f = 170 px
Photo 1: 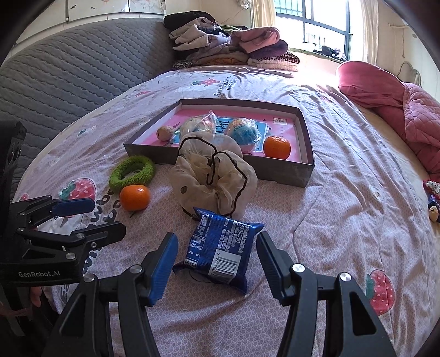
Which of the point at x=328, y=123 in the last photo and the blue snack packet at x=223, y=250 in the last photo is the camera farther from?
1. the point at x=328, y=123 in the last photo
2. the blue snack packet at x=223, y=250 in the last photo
1.
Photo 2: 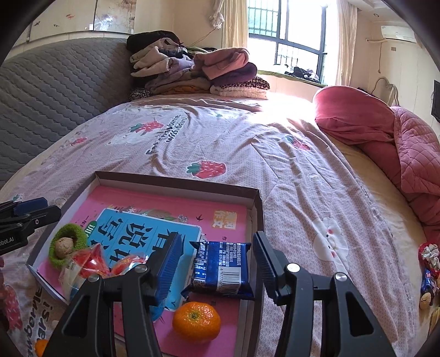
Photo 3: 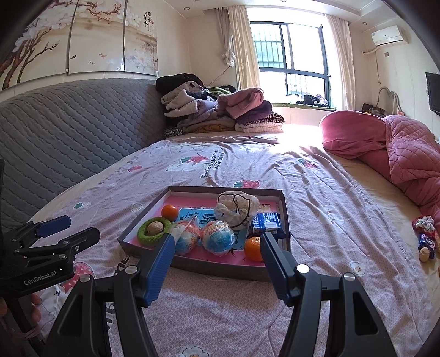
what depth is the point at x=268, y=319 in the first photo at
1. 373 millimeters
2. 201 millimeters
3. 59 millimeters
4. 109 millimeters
4.
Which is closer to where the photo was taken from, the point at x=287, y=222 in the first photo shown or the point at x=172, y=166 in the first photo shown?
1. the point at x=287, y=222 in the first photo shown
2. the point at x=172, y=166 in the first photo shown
1.
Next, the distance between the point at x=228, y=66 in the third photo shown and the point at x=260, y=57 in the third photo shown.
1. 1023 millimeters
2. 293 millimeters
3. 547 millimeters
1.
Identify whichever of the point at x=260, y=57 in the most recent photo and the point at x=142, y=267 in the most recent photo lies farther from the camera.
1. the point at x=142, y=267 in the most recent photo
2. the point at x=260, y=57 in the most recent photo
2.
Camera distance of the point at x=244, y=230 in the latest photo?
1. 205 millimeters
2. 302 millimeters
2.
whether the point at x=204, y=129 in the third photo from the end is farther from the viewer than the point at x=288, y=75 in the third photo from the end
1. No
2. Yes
1.
